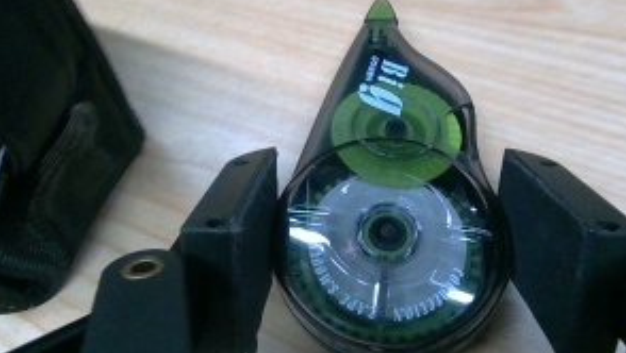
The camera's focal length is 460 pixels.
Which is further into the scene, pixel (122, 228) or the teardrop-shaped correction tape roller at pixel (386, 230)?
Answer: pixel (122, 228)
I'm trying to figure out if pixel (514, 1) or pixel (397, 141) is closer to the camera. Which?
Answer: pixel (397, 141)
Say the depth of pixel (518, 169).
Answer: 8.6 centimetres
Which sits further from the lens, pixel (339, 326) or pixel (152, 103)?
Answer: pixel (152, 103)
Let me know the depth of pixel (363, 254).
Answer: 8.2 centimetres
